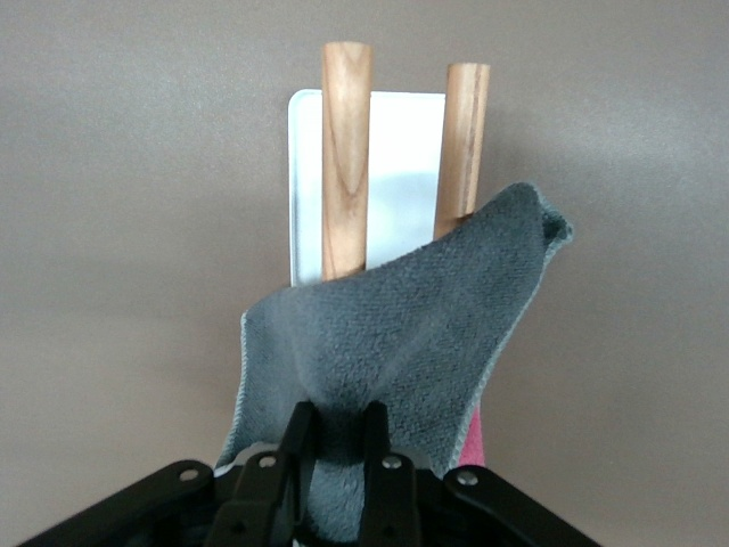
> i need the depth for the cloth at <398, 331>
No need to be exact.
About 15 cm.
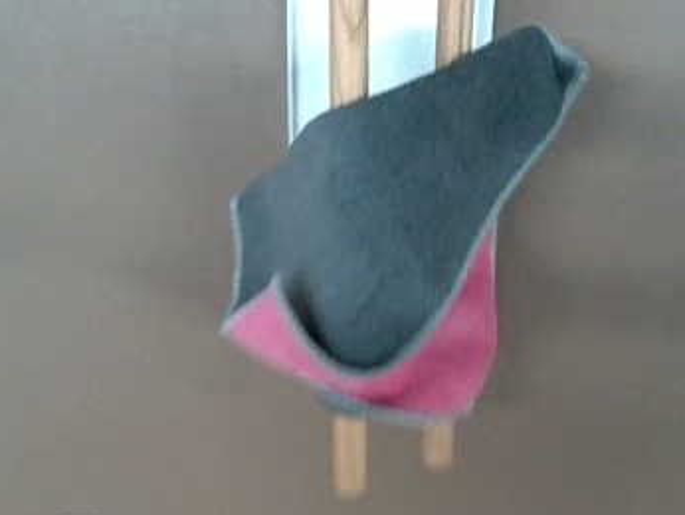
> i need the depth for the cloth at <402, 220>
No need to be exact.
About 30 cm.
